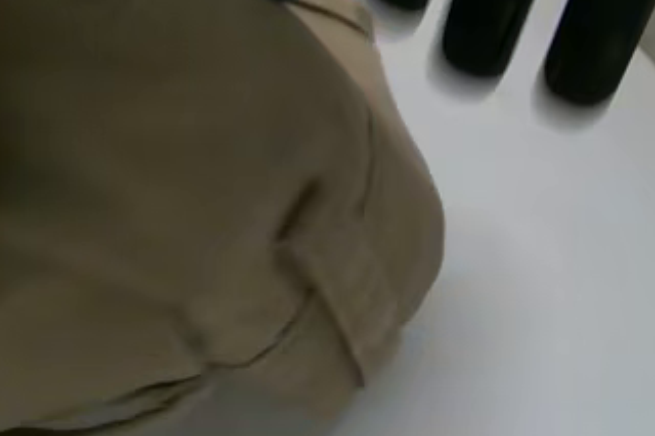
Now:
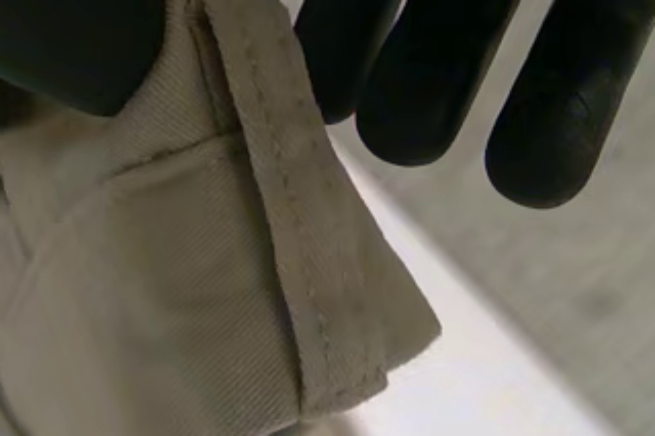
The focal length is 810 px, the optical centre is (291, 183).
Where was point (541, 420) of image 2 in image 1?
out of view
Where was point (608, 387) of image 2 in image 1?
out of view
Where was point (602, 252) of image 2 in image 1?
out of view
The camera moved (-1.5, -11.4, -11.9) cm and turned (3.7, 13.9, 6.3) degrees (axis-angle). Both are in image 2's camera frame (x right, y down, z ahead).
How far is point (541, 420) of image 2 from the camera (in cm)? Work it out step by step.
Match in image 1: out of view, so can't triangulate
Estimated depth ≈ 60.8 cm
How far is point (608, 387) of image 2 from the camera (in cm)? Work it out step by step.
Match in image 1: out of view, so can't triangulate
Estimated depth ≈ 65.8 cm
